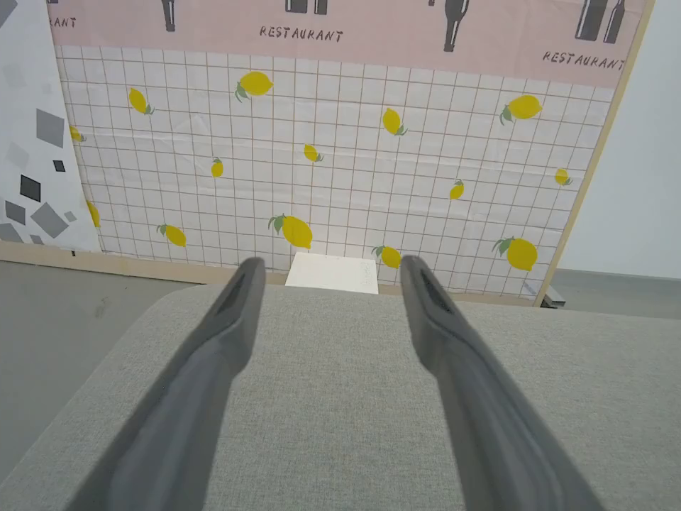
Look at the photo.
### What distance separates the white box seen at (x=333, y=272) from the camera, in inches? Digits only.
32.9

### Looking at this photo, what's the depth of the lemon-patterned wall panel seen at (x=319, y=156), in inches? Digits only.
30.7

### camera to the spot at (x=658, y=206) longer than camera to the spot at (x=10, y=485)? (Y/N)
Y.

### So which is further, the spot at (x=362, y=113) or the spot at (x=447, y=265)?
spot at (x=447, y=265)

### How far from the camera would you say the spot at (x=469, y=172) is, in inches? Digits only.
31.0

### Compute the depth of the spot at (x=405, y=225) in camera coordinates. Give it in inches. Digits only.
33.6

